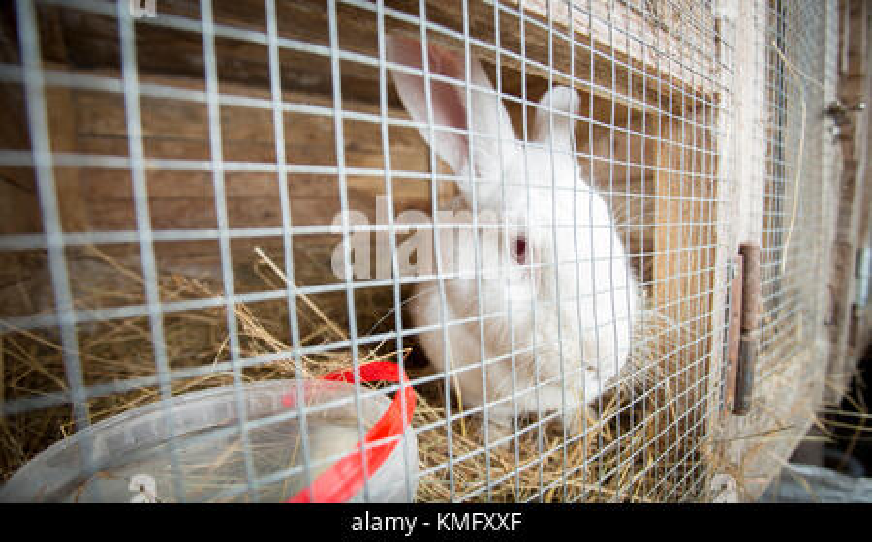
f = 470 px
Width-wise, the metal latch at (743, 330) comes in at 2.2 centimetres.
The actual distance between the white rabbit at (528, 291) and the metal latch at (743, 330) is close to 16.7 centimetres.
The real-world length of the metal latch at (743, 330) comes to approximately 12.1 centimetres.
